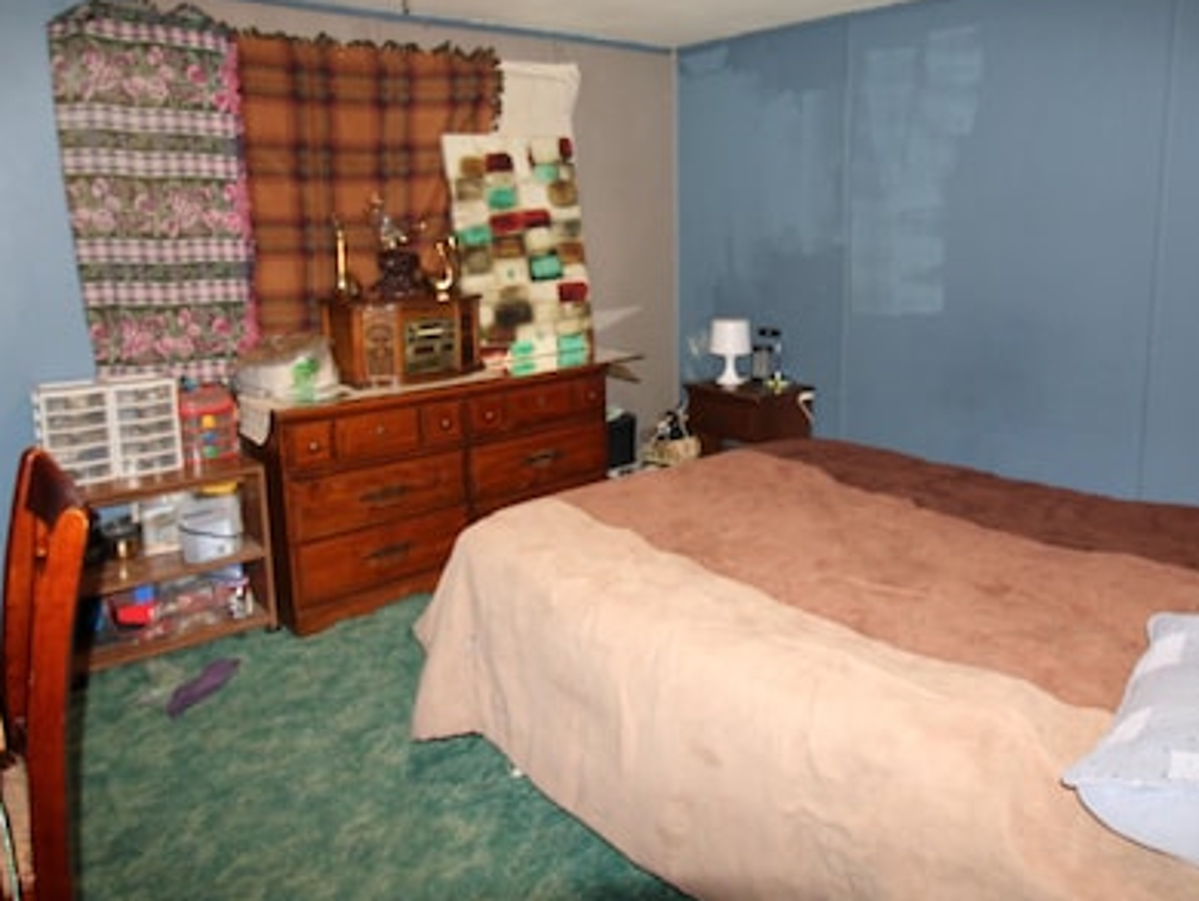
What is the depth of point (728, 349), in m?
4.641
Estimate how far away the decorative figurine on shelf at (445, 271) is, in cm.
396.9
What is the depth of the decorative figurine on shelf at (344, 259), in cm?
374.2
